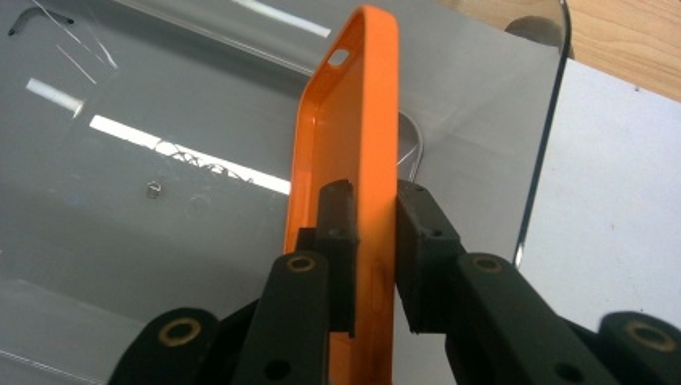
How far does the surface at x=214, y=158 lie from the point of view of this shot? (in centimetres)
Answer:
Roughly 16.7 cm.
Work out how far the surface at x=198, y=82 is from the surface at x=28, y=300. (in centimetres)
Answer:
Roughly 12.0 cm.
From this vantage point, how far off is the surface at x=485, y=190? (in centimetres)
Answer:
Roughly 18.1 cm.
how far between the surface at x=579, y=114 and the surface at x=370, y=175
(in centimetres)
Answer:
Roughly 17.1 cm.
Guess how far the surface at x=579, y=114 is from the lens. (in centimetres)
Answer:
Roughly 19.7 cm.
Quick one: depth of the surface at x=198, y=82? (in centimetres)
Answer:
Roughly 17.3 cm.
